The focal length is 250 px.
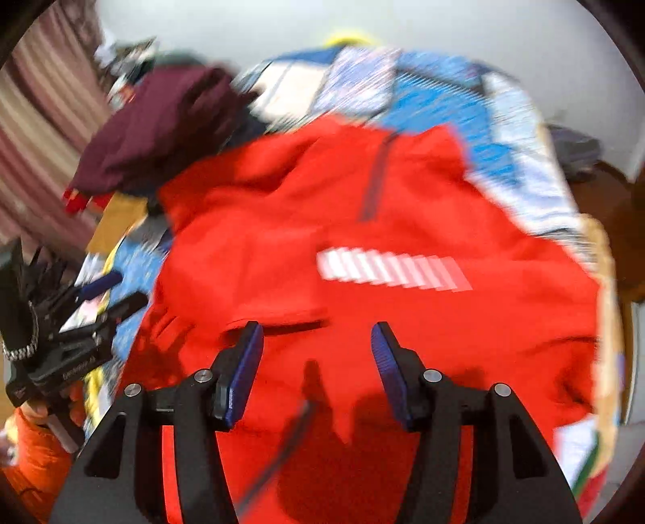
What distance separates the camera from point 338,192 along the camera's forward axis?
0.889 feet

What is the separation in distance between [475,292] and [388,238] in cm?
9.8

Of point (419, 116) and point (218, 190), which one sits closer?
point (218, 190)

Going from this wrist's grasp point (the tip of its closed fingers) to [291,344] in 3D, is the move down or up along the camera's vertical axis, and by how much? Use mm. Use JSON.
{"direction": "down", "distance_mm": 27}

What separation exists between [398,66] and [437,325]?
54.8cm

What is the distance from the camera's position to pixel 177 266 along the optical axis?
282mm

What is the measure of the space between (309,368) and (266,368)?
0.123 feet

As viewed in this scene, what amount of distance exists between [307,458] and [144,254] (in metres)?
0.393

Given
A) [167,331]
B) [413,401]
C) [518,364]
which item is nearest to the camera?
[413,401]

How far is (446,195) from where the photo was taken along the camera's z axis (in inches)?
9.75

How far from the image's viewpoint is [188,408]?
0.192 feet

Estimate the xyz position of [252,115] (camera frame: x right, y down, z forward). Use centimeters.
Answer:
(-10.6, -26.1, 36.1)

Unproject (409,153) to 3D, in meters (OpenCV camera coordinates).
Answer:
(0.114, -0.137, 0.261)

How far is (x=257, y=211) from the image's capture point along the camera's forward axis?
0.920 ft

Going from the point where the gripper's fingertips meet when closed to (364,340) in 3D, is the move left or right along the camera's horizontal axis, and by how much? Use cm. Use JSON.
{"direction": "right", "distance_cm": 3.7}

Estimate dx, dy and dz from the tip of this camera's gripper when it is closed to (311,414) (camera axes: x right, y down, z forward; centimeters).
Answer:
(-0.4, 7.4, 3.5)

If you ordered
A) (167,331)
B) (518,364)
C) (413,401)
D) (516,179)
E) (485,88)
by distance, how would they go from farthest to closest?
(485,88) > (516,179) > (167,331) > (518,364) > (413,401)

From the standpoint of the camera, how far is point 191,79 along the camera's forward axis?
0.738ft

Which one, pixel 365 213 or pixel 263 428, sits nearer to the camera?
pixel 263 428

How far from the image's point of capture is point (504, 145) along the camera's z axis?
315 mm

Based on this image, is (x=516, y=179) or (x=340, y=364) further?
(x=516, y=179)

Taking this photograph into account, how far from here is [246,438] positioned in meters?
0.153

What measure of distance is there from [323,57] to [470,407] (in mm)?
732

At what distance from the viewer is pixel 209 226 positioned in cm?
29.7

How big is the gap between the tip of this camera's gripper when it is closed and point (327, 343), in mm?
67

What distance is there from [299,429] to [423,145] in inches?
12.73

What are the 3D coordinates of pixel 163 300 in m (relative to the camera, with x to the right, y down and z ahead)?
(-0.194, 0.042, 0.275)
